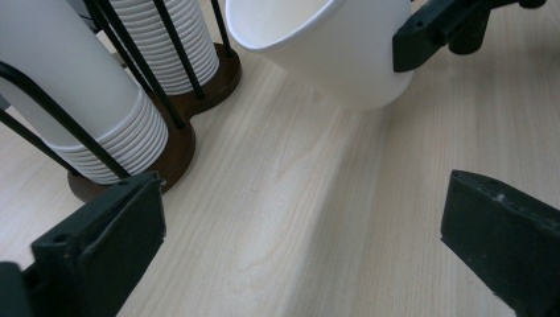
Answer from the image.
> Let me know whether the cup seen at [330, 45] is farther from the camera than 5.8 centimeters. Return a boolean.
true
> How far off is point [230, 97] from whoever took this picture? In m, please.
Somewhere near 0.280 meters.
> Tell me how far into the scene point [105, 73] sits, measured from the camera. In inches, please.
The depth is 7.0 inches.
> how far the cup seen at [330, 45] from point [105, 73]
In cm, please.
approx 14.5 centimeters
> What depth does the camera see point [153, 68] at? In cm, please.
Its depth is about 24.7 centimeters.
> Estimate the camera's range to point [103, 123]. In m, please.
The depth is 0.183 meters.
